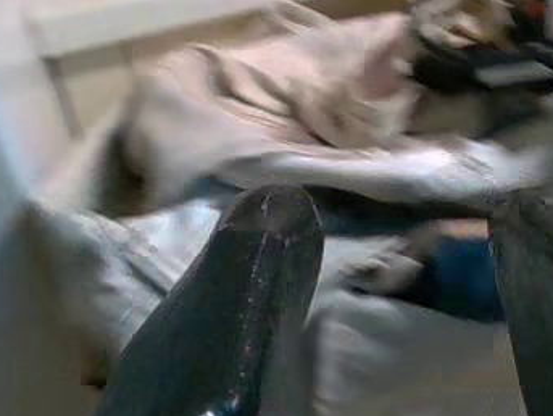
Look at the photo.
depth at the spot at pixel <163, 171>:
31 centimetres
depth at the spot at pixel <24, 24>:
50 centimetres
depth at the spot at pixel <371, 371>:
31 centimetres
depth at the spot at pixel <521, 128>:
32 centimetres
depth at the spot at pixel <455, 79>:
34 centimetres
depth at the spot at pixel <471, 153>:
30 centimetres
